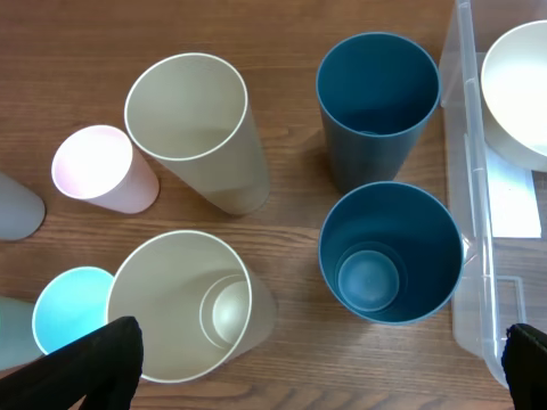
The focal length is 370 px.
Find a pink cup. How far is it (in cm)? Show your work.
Position in the image: (103, 175)
Opposite edges: (97, 204), (119, 130)
Size in the image = sqrt((119 - 97)**2 + (204 - 130)**2) = 77 px
Physical size ~ 7.5 cm
Depth = focal length * physical size / size in the image = 370 * 7.5 / 77 = 36.0 cm
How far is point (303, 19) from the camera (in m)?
0.496
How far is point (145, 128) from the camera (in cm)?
28.3
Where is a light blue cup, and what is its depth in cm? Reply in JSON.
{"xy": [72, 300], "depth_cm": 33.4}
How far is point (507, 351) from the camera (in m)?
0.095
